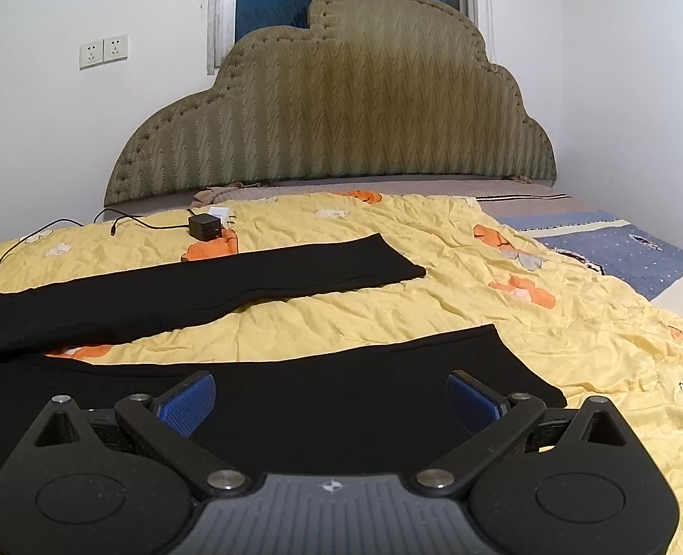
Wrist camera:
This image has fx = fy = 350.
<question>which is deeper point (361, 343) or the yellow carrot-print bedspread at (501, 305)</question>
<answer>the yellow carrot-print bedspread at (501, 305)</answer>
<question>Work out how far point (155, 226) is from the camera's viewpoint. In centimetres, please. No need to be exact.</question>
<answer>approximately 67 centimetres</answer>
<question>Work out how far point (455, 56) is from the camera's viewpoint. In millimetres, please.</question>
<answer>approximately 1234 millimetres</answer>
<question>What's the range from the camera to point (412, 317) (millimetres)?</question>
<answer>approximately 387 millimetres</answer>
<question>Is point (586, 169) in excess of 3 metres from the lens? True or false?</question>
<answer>false</answer>
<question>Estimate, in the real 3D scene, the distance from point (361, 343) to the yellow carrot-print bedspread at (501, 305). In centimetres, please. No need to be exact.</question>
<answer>approximately 20 centimetres</answer>
